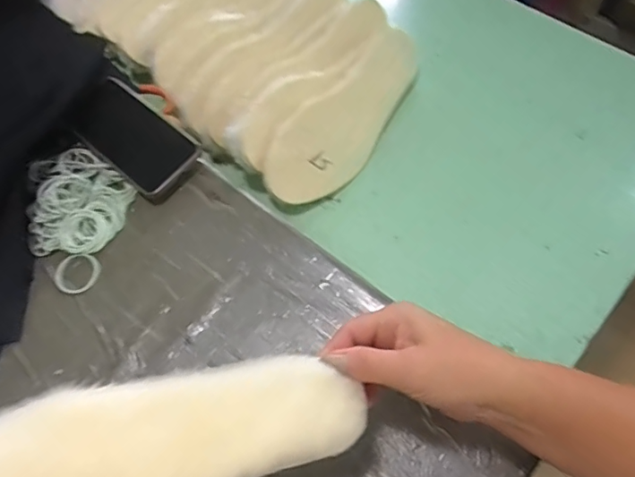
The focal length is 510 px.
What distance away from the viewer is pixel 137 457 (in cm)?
27.6

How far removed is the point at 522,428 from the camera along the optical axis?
1.104 ft

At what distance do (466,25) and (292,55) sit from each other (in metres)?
0.263

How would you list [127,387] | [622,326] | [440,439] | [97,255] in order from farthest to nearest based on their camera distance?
[622,326], [97,255], [440,439], [127,387]

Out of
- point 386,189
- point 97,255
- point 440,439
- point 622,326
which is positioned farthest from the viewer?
point 622,326

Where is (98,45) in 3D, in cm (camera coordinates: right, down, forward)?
(-25.4, -22.5, 59.5)

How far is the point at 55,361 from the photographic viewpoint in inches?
18.35

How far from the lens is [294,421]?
0.318 metres

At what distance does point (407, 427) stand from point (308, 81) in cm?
37.6

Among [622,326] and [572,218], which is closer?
[572,218]

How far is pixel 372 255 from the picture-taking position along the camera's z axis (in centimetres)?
54.3

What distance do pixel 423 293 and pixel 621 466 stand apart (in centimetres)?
23.4

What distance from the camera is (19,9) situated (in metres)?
0.638

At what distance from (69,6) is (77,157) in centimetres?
26.1

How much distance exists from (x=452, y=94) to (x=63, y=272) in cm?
47.4

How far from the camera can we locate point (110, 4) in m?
0.692

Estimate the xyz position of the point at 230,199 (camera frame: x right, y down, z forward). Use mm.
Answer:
(-89, -40, 524)

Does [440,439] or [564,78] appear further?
[564,78]

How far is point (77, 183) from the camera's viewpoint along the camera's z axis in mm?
542

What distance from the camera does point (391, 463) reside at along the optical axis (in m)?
0.405

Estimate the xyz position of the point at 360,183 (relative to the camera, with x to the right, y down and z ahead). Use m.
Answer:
(0.049, -0.063, 0.584)

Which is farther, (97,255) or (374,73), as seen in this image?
(374,73)

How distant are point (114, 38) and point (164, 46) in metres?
0.071
